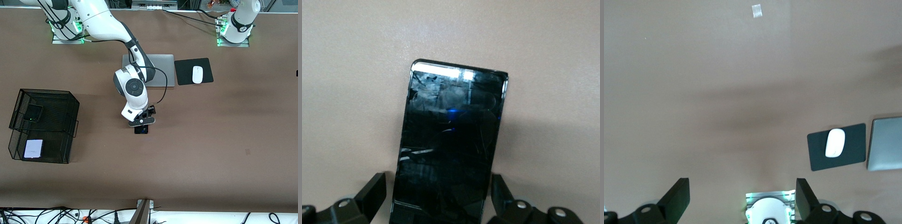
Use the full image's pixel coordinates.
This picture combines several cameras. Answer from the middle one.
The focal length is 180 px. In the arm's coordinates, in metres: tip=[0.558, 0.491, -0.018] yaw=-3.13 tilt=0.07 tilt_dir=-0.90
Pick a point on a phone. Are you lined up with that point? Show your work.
Phone: at (451, 139)
Where the gripper would land: (440, 178)
Gap right in the picture ≈ 0.011 m
Gap up in the picture ≈ 0.041 m
Picture right, in the arm's axes = (cos(yaw), sin(yaw)) = (cos(-3.13), sin(-3.13)) = (-1.000, -0.012)
Picture up, in the arm's axes = (-sin(yaw), cos(yaw)) = (0.012, -1.000)
Move = gap right × picture right + gap up × picture up = 0.011 × (-1.000, -0.012) + 0.041 × (0.012, -1.000) = (-0.011, -0.041) m
Target = tip + move = (0.558, 0.491) + (-0.011, -0.041) = (0.547, 0.450) m
Distance to move = √((-0.011)² + (-0.041)²) = 0.042 m
Lined up (within 0.02 m)? 0.042 ≥ 0.02, so no
